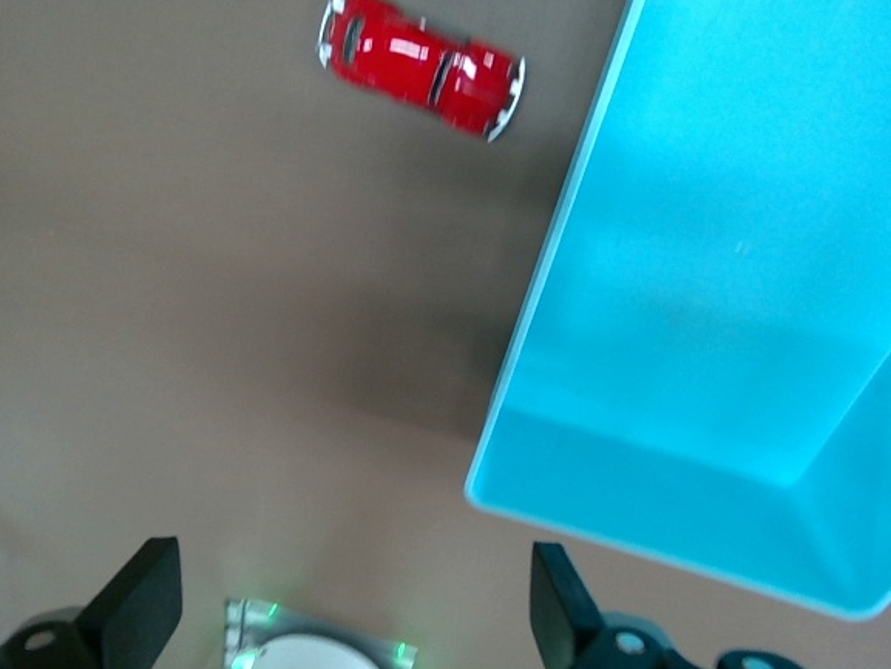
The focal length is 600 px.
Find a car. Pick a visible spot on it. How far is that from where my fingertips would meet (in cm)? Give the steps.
Where the fingertips would meet: at (361, 556), depth ≈ 16.4 cm
Car: at (405, 57), depth ≈ 31.5 cm
Forward = object depth − fingertip depth = 31.5 − 16.4 = 15.1 cm
Right of the fingertips ≈ 1.3 cm
Down from the fingertips ≈ -20.9 cm
Distance = √(forward² + right² + down²) = √(15.1² + 1.3² + (-20.9)²) = 25.8 cm
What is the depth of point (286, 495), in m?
0.513
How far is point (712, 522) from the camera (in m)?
0.363
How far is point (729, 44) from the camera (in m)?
0.307
